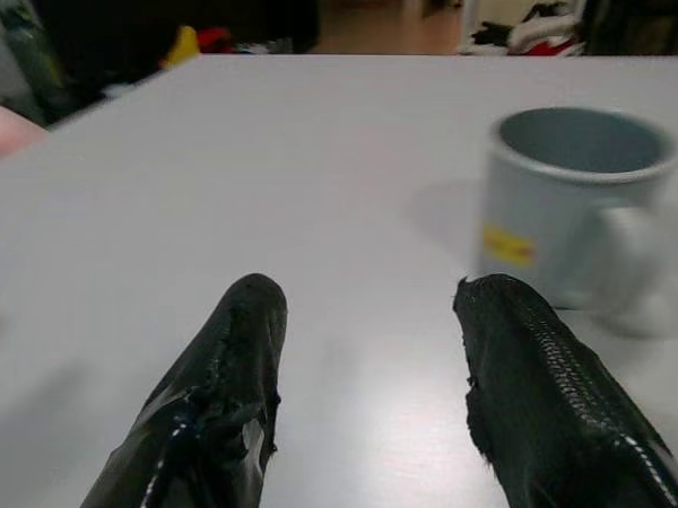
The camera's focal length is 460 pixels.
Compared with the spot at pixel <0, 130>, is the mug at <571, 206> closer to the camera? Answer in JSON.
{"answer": true}
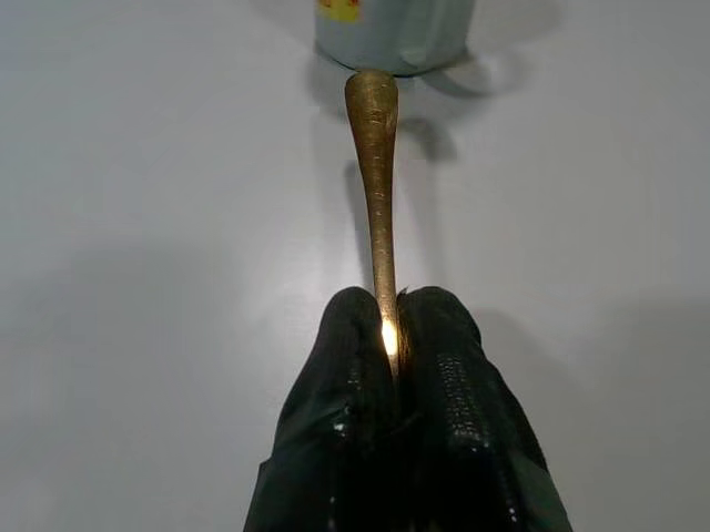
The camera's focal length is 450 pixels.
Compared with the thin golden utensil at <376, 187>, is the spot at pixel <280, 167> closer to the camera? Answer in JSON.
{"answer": false}
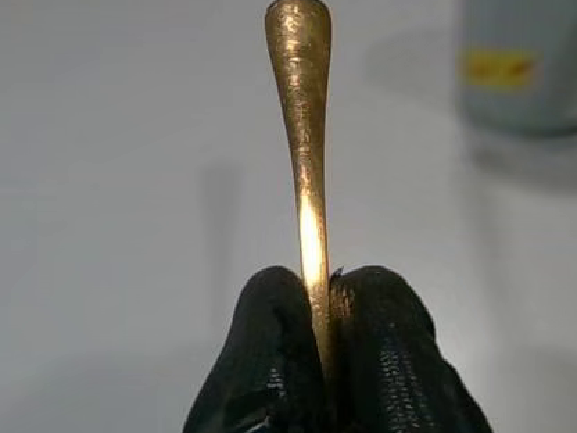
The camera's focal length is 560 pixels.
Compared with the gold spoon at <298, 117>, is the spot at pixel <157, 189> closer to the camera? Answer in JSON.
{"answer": false}
